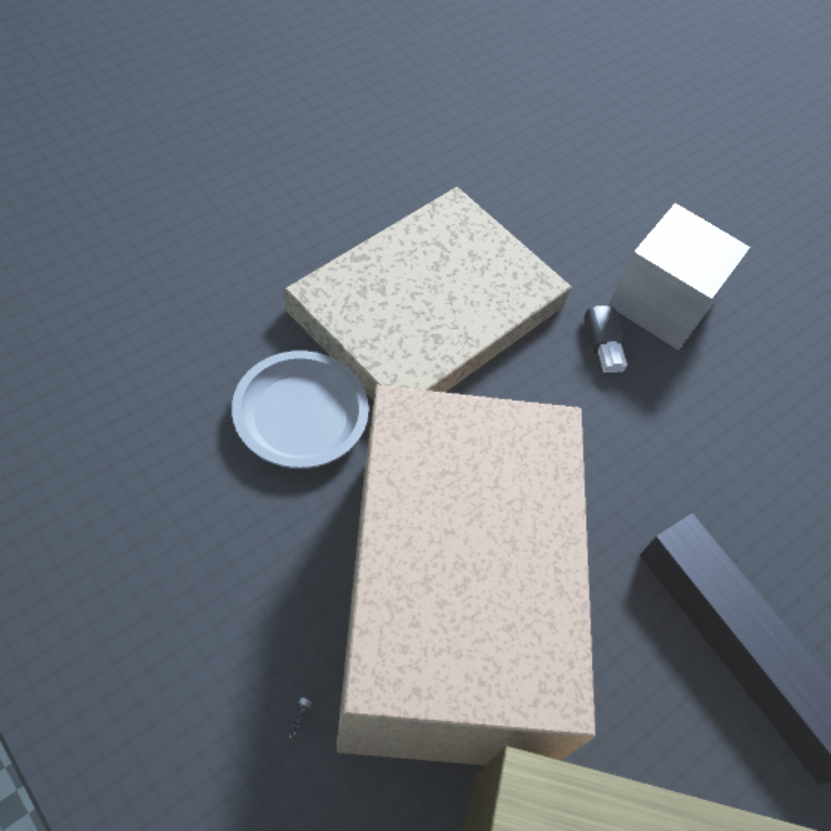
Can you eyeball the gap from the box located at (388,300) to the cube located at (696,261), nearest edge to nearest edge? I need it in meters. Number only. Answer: 0.027
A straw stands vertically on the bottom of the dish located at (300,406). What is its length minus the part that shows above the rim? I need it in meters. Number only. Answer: 0.008
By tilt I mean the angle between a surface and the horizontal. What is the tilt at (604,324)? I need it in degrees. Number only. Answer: 2
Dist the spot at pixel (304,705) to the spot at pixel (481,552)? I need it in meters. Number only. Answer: 0.107
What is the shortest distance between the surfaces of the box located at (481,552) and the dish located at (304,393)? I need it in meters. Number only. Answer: 0.008
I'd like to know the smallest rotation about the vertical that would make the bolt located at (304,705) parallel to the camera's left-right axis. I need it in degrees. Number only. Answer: 71
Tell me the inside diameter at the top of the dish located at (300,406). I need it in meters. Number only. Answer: 0.059
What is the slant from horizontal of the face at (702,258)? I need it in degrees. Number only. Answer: 0
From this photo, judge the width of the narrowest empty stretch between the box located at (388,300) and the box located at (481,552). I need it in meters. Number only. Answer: 0.024
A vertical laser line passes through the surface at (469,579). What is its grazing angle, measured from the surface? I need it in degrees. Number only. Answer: 90
